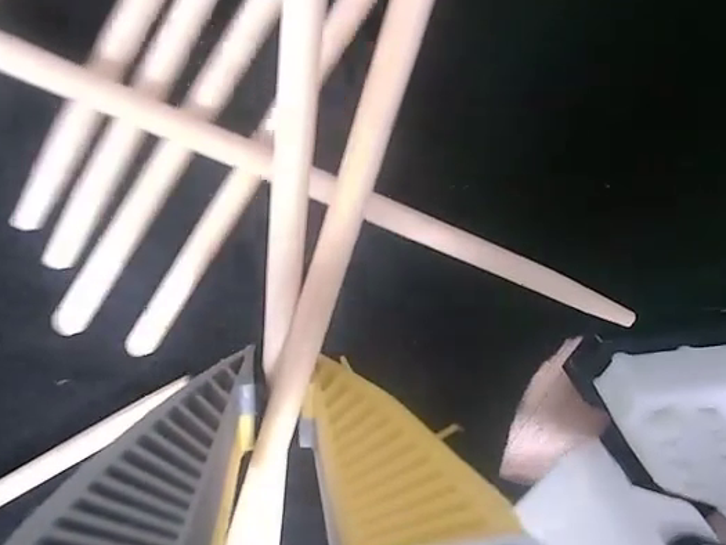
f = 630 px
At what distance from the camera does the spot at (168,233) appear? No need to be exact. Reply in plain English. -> I'd say 134 millimeters.
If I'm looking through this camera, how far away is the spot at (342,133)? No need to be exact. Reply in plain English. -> That's 129 millimeters.
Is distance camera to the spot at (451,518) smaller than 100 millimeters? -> yes
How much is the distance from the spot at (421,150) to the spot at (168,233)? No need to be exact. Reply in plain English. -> My estimate is 57 millimeters.
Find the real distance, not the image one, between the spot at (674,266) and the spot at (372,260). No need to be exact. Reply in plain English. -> Looks like 69 millimeters.
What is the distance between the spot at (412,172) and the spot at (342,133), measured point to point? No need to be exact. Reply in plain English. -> They're about 17 millimeters apart.
